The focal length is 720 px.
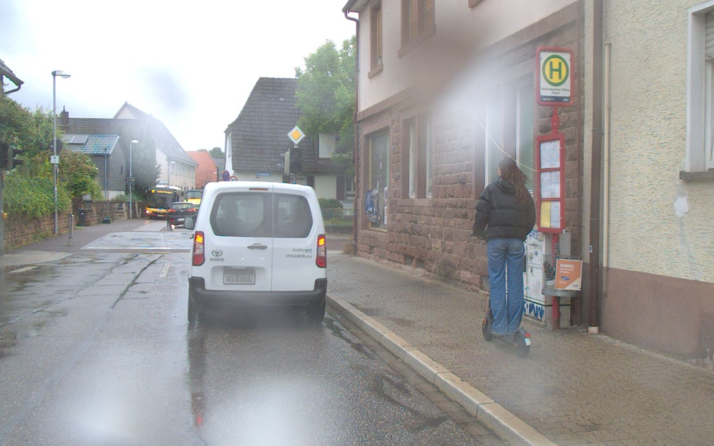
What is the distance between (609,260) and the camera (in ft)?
25.4

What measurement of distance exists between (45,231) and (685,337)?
2593 centimetres

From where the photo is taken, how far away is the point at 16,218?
2350 centimetres

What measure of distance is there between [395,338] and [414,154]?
322 inches

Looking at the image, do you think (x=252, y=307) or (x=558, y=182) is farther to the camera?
(x=252, y=307)

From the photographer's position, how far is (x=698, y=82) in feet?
21.2

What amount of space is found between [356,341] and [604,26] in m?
4.38

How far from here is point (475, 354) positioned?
707 centimetres

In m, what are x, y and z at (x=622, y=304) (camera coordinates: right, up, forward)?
(2.79, -0.82, 7.57)

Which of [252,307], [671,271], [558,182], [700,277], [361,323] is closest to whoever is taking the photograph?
[700,277]

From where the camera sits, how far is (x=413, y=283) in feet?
42.7

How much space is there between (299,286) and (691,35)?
16.7 feet

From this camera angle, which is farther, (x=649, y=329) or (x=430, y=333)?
(x=430, y=333)

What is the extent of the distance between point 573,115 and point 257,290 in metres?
4.31

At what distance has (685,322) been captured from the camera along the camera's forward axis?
6.64 metres

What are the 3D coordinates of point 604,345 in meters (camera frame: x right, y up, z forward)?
(2.49, -1.17, 7.27)

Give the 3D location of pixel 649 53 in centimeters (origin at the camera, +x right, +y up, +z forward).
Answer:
(290, 160, 711)

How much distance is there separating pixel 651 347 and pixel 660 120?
211cm

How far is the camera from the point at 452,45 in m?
12.7

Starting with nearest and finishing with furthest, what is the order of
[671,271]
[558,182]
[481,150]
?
[671,271]
[558,182]
[481,150]

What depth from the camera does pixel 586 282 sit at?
799 cm

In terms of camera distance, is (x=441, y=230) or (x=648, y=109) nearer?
(x=648, y=109)

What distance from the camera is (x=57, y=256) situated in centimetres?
2137
